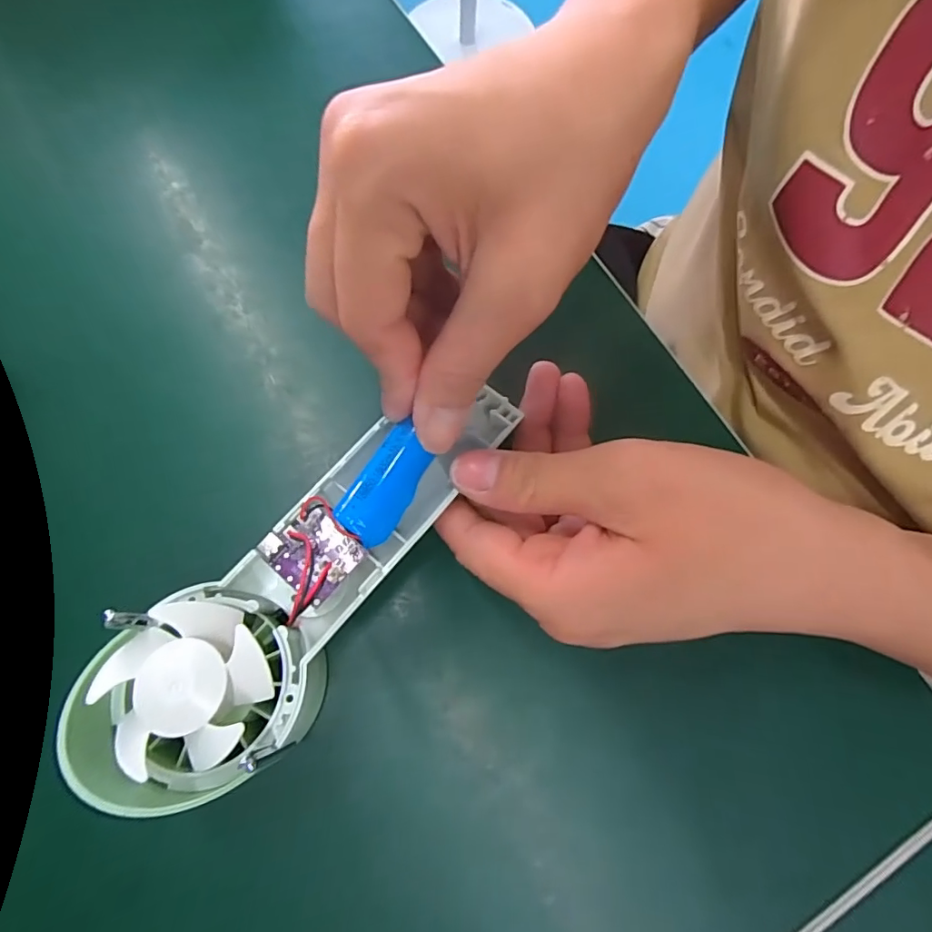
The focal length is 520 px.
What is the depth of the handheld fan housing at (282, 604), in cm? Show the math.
Opposite edges: (55, 745), (519, 419)
Physical size: about 19.5 cm
Size in the image = sqrt((519 - 55)^2 + (745 - 419)^2) = 567 px
Depth = focal length * physical size / size in the image = 520 * 19.5 / 567 = 17.9 cm
